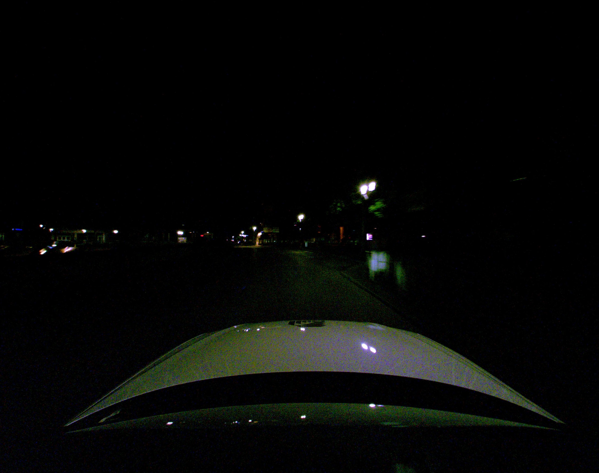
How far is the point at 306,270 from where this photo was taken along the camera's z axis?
10.5 meters

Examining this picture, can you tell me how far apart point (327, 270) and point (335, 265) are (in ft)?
5.57

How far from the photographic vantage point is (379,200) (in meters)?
18.5

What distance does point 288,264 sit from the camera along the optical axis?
43.0 ft

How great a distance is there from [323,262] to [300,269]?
284 centimetres

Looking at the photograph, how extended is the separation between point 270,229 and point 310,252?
103 ft

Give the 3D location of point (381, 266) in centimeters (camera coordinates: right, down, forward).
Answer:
(322, 129, 925)

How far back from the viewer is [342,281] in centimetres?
773

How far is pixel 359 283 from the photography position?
22.9 ft

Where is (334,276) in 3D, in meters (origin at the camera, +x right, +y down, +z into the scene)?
(1.21, 1.59, 8.73)

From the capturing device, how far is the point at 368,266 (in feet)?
30.0

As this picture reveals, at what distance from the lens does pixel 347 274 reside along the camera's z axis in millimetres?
8506

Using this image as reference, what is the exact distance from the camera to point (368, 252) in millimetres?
9279

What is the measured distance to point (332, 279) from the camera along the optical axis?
316 inches

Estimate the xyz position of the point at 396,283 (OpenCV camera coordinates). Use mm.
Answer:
(2782, 1412, 6697)
